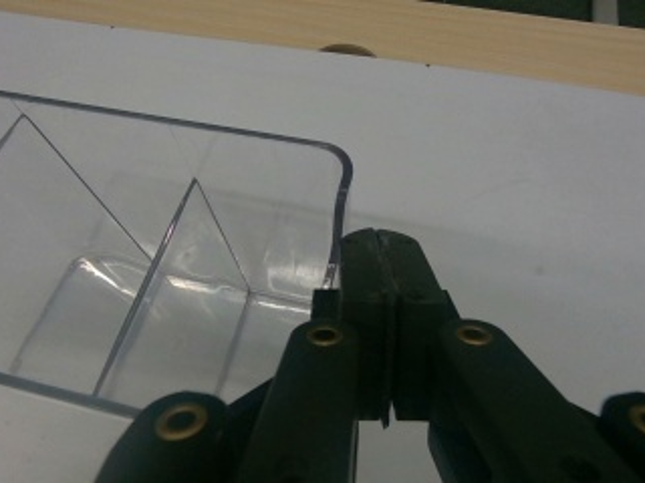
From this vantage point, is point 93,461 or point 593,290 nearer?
point 93,461

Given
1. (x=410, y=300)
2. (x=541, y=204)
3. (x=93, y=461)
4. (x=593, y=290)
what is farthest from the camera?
(x=541, y=204)

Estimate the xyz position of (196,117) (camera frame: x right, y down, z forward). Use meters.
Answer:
(-0.068, -0.067, 0.240)

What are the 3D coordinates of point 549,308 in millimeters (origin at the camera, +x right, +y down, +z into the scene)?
(95, 28, 180)

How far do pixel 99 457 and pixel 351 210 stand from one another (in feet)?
0.461

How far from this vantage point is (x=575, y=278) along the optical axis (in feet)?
0.609

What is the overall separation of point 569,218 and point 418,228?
71mm

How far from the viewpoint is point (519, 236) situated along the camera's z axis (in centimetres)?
19.6

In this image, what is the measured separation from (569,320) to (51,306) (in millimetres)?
217

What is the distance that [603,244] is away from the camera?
0.632 feet

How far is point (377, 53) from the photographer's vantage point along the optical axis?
0.290m

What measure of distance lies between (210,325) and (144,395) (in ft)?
0.117

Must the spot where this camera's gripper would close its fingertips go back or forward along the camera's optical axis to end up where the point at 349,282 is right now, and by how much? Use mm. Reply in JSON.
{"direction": "back", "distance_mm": 28}

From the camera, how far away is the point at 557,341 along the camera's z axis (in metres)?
0.173

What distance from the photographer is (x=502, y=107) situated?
23.2cm

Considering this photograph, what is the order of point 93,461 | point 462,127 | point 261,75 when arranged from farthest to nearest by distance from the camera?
point 261,75
point 462,127
point 93,461

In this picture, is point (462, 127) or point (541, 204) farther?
point (462, 127)

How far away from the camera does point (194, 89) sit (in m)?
0.251

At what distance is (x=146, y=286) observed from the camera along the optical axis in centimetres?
19.1

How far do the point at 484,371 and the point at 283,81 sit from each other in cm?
22.2

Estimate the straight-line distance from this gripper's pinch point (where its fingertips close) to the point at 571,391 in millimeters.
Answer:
110

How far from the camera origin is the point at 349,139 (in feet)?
0.746

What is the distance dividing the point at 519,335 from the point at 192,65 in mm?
229

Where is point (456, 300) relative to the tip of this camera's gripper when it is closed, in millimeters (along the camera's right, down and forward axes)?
(44, 19, 71)

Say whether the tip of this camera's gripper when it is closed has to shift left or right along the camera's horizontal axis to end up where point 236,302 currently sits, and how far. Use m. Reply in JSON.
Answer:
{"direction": "left", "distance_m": 0.048}

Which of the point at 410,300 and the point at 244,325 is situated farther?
the point at 244,325

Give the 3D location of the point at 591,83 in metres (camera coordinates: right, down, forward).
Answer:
(0.170, -0.100, 0.269)
